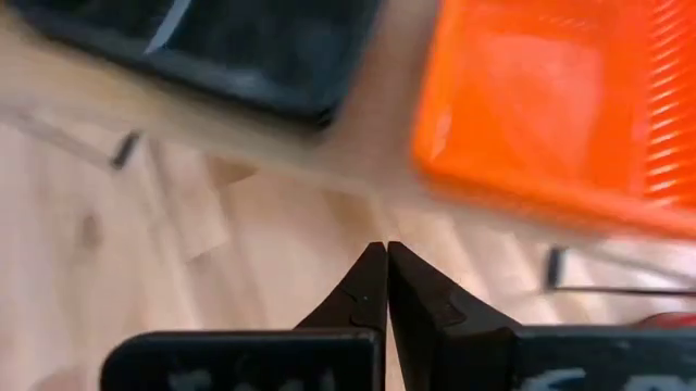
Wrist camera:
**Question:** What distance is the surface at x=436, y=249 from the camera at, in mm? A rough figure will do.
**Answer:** 302 millimeters

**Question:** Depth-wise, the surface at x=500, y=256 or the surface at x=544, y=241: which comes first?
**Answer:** the surface at x=544, y=241

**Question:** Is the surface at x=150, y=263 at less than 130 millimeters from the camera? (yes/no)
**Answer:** no

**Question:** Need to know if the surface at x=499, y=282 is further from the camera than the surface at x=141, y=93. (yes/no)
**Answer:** yes

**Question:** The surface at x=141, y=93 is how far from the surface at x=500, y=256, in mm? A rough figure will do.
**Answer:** 282 millimeters

